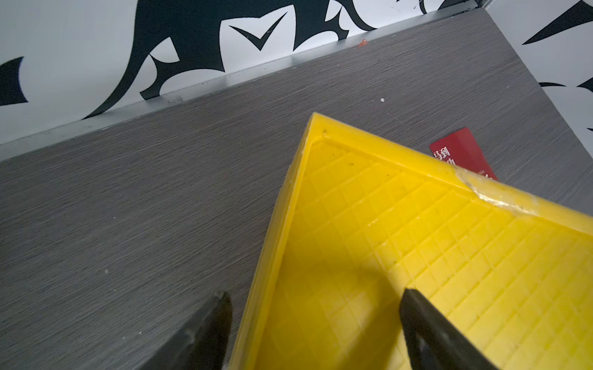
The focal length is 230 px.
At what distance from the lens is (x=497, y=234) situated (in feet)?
0.36

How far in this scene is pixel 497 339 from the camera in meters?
0.10

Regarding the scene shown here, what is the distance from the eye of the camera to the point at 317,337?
0.09m

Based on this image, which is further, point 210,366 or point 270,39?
point 270,39

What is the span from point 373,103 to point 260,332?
0.38m

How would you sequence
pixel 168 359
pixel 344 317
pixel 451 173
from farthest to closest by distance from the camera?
1. pixel 451 173
2. pixel 344 317
3. pixel 168 359

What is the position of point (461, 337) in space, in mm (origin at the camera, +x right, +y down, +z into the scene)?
(47, 40, 64)

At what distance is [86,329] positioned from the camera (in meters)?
0.26

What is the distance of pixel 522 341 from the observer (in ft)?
0.33

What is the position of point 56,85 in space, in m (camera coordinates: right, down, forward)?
(-0.262, -0.104, 0.269)

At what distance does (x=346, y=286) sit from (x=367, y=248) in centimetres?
1.7

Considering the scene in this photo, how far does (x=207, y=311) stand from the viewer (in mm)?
89

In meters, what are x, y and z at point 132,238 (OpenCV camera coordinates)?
(-0.189, 0.058, 0.287)

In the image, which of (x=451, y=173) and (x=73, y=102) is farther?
(x=73, y=102)

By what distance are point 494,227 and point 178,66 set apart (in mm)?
378

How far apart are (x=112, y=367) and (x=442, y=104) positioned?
0.58m

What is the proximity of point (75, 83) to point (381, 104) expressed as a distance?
16.40 inches

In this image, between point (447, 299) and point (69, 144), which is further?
point (69, 144)

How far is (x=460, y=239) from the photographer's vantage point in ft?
0.35

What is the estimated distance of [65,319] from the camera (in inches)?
10.29

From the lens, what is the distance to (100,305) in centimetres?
26.8

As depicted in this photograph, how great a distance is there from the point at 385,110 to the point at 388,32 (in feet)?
0.62

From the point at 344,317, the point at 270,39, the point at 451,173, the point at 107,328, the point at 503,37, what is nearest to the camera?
the point at 344,317
